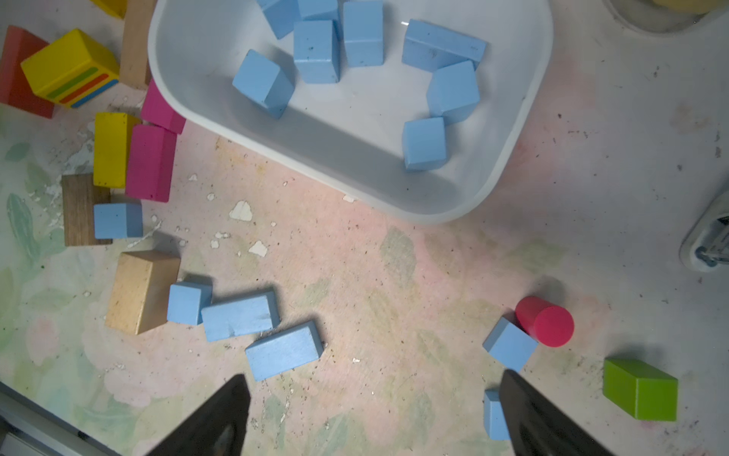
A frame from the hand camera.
Report the longest visible dimension of the blue block at x=289, y=349.
[A] 1.7 inches
[B] 2.5 inches
Answer: B
How far does the camera sit from the blue cube at x=262, y=81?
[A] 7.9 inches
[B] 4.2 inches
[C] 14.6 inches
[D] 2.3 inches
Answer: A
